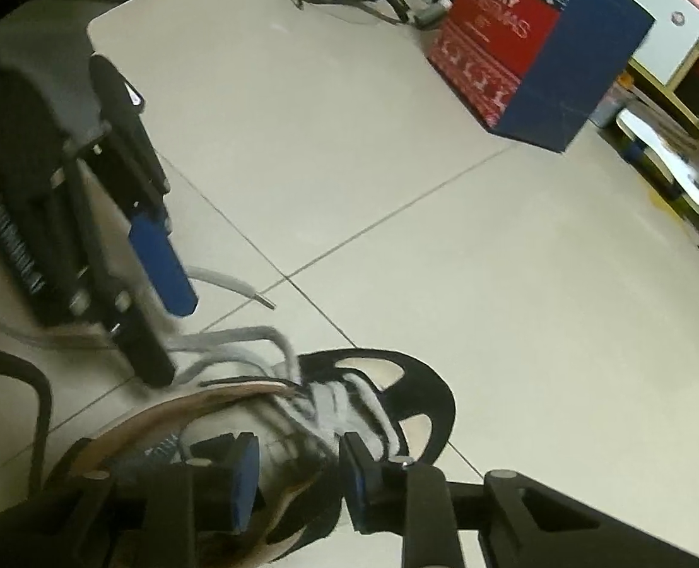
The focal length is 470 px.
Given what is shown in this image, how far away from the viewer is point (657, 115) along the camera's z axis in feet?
2.796

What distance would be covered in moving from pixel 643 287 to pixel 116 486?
677 millimetres

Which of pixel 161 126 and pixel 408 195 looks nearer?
pixel 161 126

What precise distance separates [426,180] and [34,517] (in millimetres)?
485

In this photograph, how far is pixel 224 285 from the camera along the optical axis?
32.3 centimetres

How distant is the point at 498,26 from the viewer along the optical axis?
587 millimetres

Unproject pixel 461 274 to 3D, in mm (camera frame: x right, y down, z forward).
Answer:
(103, -9, 424)

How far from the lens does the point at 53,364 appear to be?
242 millimetres

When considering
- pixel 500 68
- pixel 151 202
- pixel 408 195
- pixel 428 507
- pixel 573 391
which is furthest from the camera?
pixel 500 68

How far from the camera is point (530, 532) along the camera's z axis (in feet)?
0.204

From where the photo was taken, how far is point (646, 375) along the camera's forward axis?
1.492ft

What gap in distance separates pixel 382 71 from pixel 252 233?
16.59 inches

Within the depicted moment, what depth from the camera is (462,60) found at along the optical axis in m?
0.667

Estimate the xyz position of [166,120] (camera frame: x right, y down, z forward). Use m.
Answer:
(-0.174, -0.164, 0.416)

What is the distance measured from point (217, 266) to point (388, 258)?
145 millimetres

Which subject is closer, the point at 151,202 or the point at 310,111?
the point at 151,202

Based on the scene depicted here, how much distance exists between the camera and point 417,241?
0.429m

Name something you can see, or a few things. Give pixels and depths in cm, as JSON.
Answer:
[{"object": "dark bent tube", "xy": [45, 406], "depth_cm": 21.9}]
